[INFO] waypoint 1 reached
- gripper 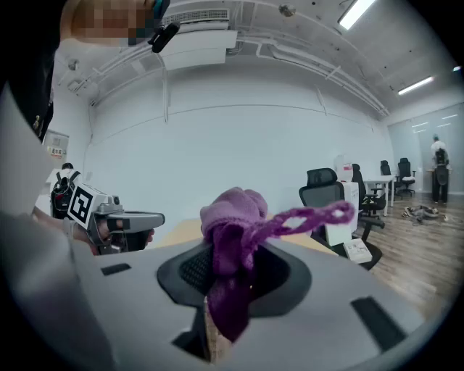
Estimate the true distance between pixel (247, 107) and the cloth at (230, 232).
Straight line: 1.66 m.
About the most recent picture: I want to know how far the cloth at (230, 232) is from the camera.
That's 0.08 m.
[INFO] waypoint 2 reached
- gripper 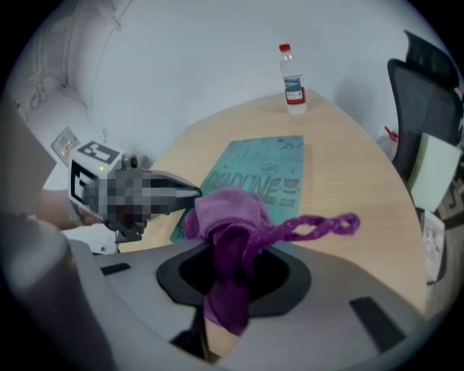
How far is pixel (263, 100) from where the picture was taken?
0.55 m from the camera.
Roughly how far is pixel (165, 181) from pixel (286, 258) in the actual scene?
Just about 0.19 m.
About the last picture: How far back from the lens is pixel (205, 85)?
Depth: 0.63 m.
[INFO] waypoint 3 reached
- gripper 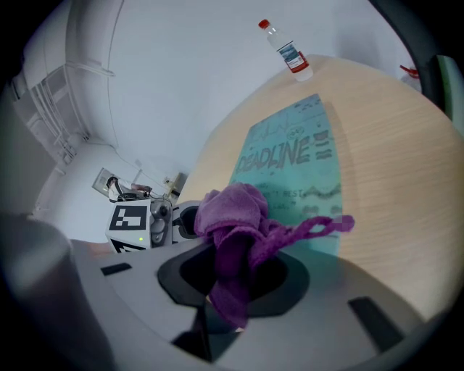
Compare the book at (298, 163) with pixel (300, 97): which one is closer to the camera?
It's the book at (298, 163).
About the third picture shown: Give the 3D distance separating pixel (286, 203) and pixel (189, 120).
Approximately 1.19 m.
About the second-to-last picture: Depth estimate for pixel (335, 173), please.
It's 0.15 m away.
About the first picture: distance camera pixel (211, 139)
Close to 1.29 m.
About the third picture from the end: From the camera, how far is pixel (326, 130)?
About 1.44 m from the camera.
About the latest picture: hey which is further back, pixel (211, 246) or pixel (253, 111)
The more distant is pixel (253, 111).
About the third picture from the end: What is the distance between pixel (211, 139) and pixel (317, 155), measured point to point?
I'd say 1.57 m.
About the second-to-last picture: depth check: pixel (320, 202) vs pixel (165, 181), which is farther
Looks like pixel (165, 181).
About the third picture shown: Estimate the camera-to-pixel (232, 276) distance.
Maybe 0.08 m.
